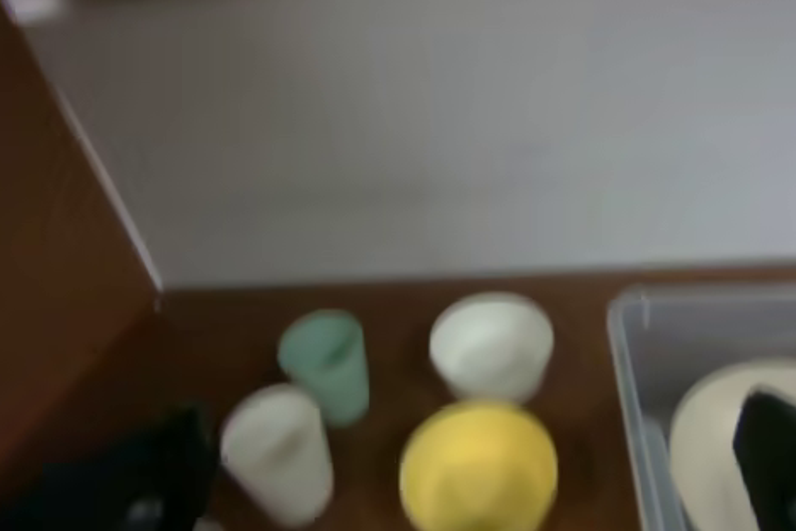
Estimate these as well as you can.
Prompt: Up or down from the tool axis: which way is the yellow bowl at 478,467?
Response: down

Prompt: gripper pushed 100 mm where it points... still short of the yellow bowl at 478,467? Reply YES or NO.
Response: YES

